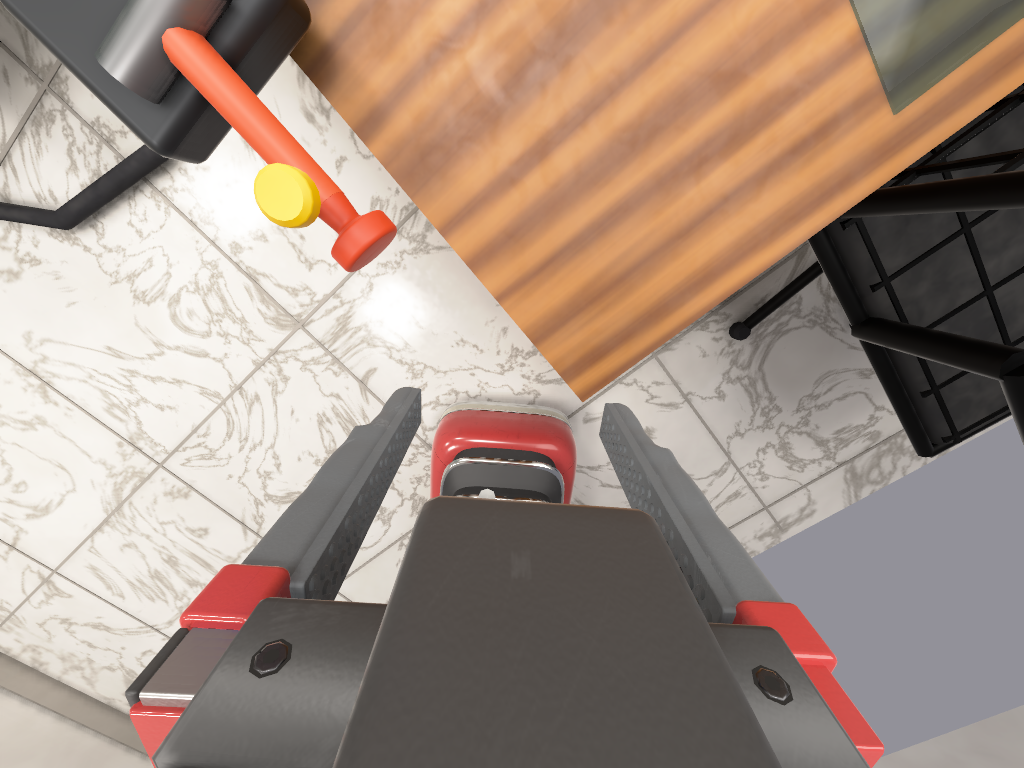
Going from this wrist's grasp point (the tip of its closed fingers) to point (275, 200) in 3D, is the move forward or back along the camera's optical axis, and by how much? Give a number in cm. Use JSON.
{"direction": "forward", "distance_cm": 5.7}

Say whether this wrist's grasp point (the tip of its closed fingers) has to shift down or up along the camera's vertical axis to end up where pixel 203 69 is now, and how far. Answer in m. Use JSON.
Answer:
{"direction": "up", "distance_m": 0.220}

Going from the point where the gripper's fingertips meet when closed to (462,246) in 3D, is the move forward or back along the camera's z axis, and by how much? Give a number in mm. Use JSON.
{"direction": "forward", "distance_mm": 206}

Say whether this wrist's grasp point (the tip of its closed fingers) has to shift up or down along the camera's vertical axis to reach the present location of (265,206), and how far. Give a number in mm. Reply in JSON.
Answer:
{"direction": "up", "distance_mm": 121}

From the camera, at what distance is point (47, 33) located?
0.254 meters

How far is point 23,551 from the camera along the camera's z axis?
59.22 inches

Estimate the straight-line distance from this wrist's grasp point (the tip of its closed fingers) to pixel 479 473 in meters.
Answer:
0.903

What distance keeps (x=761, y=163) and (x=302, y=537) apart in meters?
0.455

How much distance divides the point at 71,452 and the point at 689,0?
6.838 ft

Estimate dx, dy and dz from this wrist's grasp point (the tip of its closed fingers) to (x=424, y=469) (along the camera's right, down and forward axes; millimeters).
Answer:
(-321, 301, 1200)

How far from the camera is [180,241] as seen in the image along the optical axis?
1.080 metres

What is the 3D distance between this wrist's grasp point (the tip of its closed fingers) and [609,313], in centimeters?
26.9

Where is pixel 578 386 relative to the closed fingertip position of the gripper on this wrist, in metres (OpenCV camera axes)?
(0.077, -0.010, 0.262)

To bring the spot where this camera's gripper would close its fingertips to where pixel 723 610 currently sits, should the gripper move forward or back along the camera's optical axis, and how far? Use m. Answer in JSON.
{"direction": "back", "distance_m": 0.094}

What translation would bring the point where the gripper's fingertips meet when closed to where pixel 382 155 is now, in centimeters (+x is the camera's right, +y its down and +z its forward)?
(-12.0, -22.4, 17.7)

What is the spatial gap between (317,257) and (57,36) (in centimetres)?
89.3

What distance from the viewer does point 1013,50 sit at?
1.046ft

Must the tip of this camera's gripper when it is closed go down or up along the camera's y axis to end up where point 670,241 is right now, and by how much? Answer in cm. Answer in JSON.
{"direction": "up", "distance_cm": 15.5}

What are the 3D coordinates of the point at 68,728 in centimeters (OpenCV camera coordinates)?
(-208.2, 161.7, 175.2)

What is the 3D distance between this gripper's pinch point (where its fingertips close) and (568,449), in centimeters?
95.3
